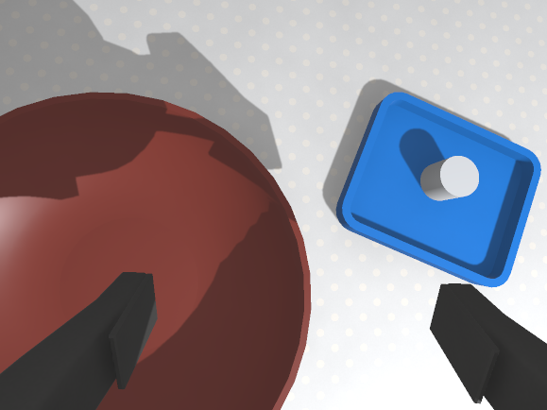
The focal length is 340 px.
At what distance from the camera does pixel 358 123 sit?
0.206m

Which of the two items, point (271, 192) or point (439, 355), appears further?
point (439, 355)

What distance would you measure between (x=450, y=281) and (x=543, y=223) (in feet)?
0.238

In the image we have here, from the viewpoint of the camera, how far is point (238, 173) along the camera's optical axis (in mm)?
164

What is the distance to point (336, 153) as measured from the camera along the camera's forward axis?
0.203 meters

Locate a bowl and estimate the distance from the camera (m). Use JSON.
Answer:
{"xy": [133, 211], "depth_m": 0.180}

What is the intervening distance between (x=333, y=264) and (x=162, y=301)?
0.096 m

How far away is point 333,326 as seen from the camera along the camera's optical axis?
192mm

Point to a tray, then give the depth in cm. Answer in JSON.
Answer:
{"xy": [423, 222], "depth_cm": 20.2}

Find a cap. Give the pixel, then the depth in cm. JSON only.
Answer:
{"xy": [450, 179], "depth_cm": 18.6}

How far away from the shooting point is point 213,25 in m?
0.201

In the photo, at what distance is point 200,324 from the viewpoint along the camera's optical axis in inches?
7.04

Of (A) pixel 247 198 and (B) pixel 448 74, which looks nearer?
(A) pixel 247 198

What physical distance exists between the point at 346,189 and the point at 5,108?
0.632 feet

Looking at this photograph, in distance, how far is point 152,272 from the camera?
0.179 metres

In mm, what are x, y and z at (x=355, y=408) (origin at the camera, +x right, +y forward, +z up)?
(45, 189, -112)

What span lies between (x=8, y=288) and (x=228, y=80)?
0.519 ft

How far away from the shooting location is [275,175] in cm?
19.7

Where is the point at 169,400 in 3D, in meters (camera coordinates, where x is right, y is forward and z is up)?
(-0.051, 0.167, -0.096)

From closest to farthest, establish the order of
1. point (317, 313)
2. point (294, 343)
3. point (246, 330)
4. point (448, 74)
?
1. point (294, 343)
2. point (246, 330)
3. point (317, 313)
4. point (448, 74)
